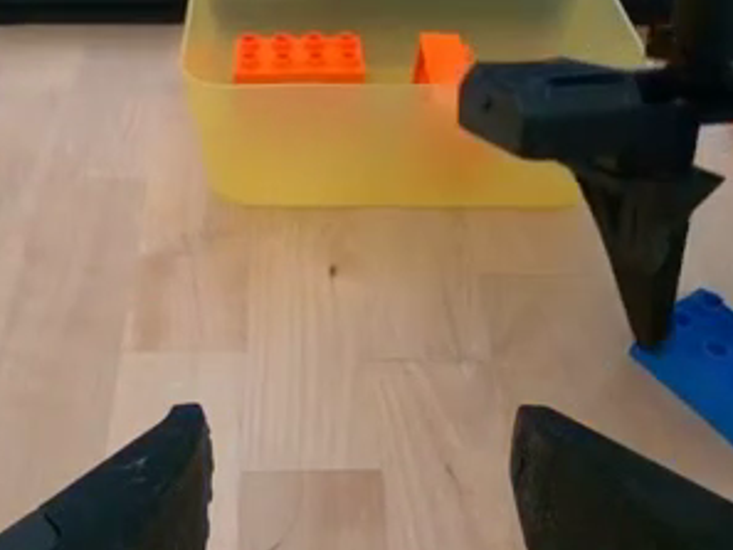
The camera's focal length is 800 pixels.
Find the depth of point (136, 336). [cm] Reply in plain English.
The distance between the lens and point (136, 336) is 29.5cm.
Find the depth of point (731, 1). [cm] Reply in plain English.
The distance between the lens and point (731, 1) is 23.6cm.
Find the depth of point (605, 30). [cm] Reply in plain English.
The distance between the lens and point (605, 30) is 35.7cm.
